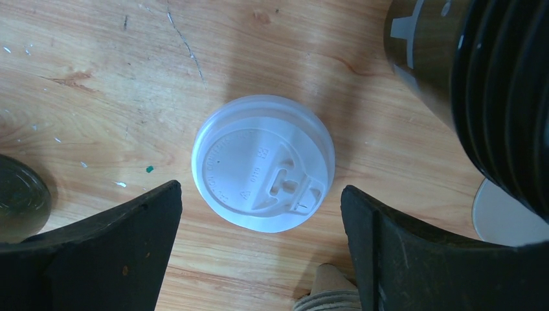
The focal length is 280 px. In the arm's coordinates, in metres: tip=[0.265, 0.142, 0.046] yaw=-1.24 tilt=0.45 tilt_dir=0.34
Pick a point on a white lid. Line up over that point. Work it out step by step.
White lid: at (507, 225)
Where the gripper would land: (263, 160)
Error right in the image: about 0.149 m
Error up in the image: about -0.031 m
Image right, in the arm's axes = (cos(yaw), sin(yaw)) = (cos(-1.24), sin(-1.24)) = (0.325, -0.946)
Image up, in the arm's axes = (-sin(yaw), cos(yaw)) = (0.946, 0.325)
Move = error right * image right + error up * image up = 0.149 * (0.325, -0.946) + (-0.031) * (0.946, 0.325) = (0.019, -0.151) m
Target = tip + move = (0.265, 0.142) + (0.019, -0.151) = (0.284, -0.009) m
Distance to move = sqrt(0.019^2 + (-0.151)^2) = 0.152 m
Lined up before moving (within 0.02 m)? 0.152 >= 0.02, so no
